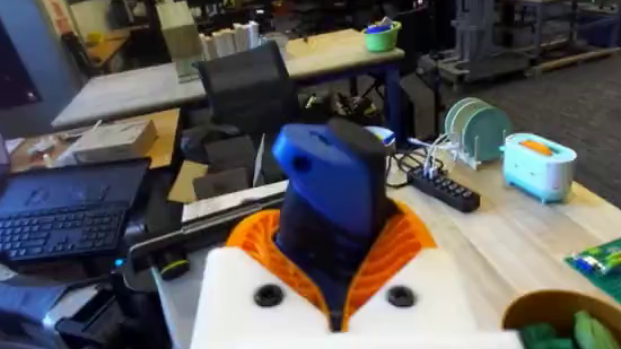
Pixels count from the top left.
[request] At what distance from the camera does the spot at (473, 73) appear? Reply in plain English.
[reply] It's roughly 11.3 feet from the lens.
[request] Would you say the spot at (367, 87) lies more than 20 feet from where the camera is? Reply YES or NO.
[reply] NO
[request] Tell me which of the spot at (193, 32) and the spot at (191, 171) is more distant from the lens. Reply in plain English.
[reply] The spot at (193, 32) lies farther out.
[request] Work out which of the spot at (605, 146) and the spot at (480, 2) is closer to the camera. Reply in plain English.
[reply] The nearer one is the spot at (605, 146).
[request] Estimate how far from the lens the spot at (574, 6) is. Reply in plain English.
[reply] 12.1 feet, roughly.
